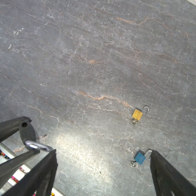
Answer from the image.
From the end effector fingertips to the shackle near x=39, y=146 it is 7.3 cm.
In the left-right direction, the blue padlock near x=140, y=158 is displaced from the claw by 10.6 cm right.
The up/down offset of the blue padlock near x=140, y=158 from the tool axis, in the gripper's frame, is 20.4 cm down.
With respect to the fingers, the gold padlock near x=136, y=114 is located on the right.
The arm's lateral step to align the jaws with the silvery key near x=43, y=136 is 17.6 cm left.
